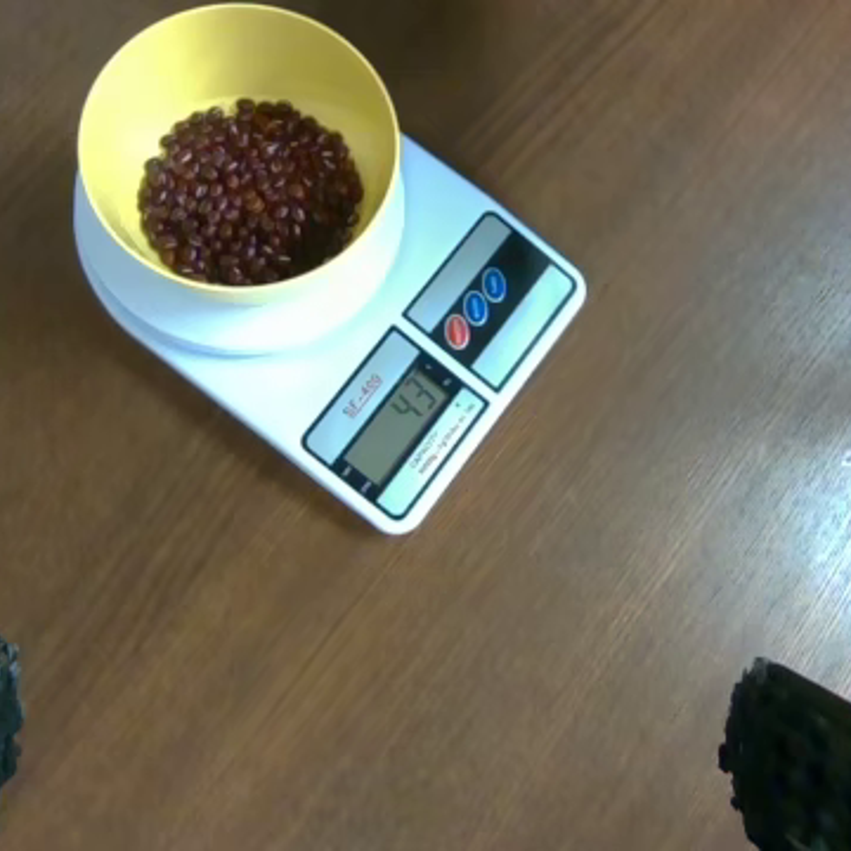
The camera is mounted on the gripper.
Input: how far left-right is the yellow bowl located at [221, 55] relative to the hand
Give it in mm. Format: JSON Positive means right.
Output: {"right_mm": -68}
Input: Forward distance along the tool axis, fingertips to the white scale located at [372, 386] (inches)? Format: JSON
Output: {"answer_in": 9}
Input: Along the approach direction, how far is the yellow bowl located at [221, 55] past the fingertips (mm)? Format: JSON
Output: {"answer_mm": 280}
